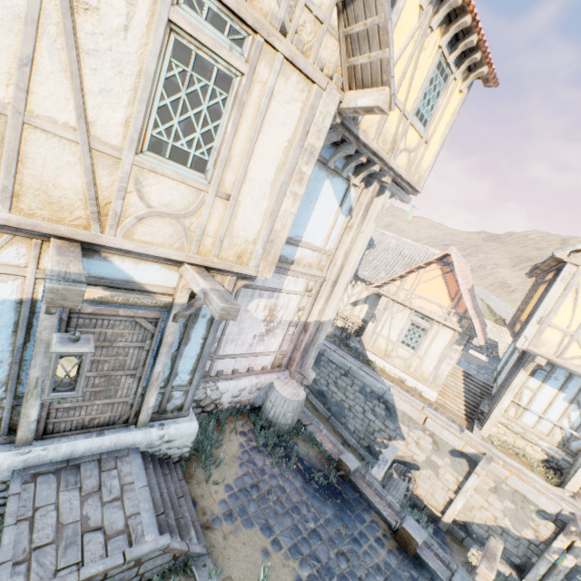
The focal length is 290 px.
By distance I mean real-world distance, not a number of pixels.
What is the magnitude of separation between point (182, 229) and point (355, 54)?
3539 mm

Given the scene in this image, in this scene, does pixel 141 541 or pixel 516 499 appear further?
pixel 516 499

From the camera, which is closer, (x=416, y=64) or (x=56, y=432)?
(x=56, y=432)

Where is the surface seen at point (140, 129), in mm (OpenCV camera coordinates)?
(-1613, -1730, 3119)

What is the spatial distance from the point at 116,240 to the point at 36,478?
3380mm

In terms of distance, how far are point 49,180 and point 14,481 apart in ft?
12.4

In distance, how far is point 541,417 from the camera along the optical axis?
1103 cm

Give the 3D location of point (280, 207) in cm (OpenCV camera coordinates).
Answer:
(-16, -128, 449)

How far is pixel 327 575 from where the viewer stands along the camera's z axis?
15.7 feet

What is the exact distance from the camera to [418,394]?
1307 centimetres

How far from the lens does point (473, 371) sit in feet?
48.1

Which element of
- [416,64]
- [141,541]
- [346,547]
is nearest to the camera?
[141,541]

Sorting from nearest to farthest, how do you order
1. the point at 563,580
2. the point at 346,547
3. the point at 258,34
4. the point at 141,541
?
the point at 258,34
the point at 141,541
the point at 346,547
the point at 563,580

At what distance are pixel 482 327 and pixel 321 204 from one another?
12.3m

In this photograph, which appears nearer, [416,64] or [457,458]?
[416,64]

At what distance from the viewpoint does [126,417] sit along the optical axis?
4.71 metres

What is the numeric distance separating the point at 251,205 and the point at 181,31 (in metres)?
1.98

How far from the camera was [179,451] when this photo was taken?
539cm

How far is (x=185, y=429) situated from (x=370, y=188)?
6698 mm

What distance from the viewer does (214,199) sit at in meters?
3.88

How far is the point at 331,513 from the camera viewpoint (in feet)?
19.3

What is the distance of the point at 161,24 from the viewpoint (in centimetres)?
287

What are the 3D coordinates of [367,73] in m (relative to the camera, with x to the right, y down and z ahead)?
(1.11, -3.15, 4.20)
